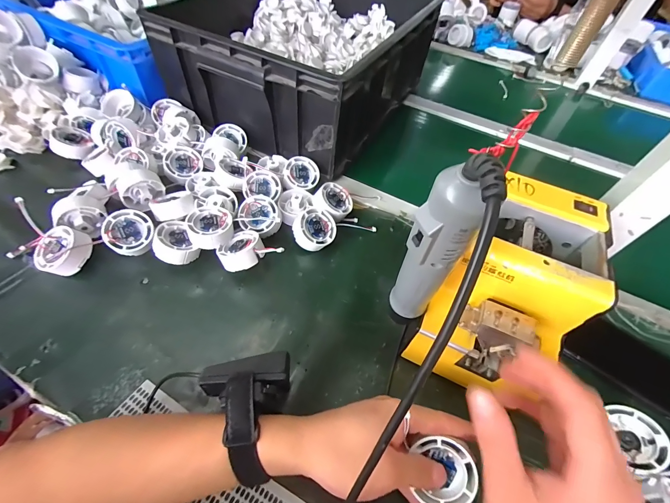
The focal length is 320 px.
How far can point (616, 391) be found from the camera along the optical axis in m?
0.349

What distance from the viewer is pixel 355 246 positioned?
17.32 inches

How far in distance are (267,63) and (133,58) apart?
24.7 cm

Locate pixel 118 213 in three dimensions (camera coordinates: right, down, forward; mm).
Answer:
(-269, -47, 389)

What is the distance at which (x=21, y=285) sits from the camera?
373 mm

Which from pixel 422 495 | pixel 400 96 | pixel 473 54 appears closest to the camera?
pixel 422 495

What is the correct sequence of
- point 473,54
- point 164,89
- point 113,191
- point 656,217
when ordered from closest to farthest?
point 656,217, point 113,191, point 164,89, point 473,54

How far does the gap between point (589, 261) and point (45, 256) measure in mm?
568

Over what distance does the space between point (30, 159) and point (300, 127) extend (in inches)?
17.80

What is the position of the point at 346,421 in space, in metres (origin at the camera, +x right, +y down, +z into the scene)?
(0.009, 0.129, 0.242)

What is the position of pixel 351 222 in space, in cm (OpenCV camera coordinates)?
(2.4, -4.3, 46.5)

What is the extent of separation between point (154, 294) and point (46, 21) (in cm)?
54.2

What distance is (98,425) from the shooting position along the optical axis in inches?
9.62

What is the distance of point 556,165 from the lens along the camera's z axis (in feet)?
2.970

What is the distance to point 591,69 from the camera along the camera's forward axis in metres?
0.773

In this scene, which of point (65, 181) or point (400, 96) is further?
point (400, 96)

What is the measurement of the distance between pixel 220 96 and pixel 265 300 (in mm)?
343

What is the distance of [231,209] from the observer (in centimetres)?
43.7

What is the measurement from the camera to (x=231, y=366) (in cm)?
26.2

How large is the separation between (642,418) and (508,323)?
6.69 inches

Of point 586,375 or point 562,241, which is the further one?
point 586,375

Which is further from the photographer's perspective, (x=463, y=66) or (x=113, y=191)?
(x=463, y=66)

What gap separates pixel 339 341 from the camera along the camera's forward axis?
0.359 m
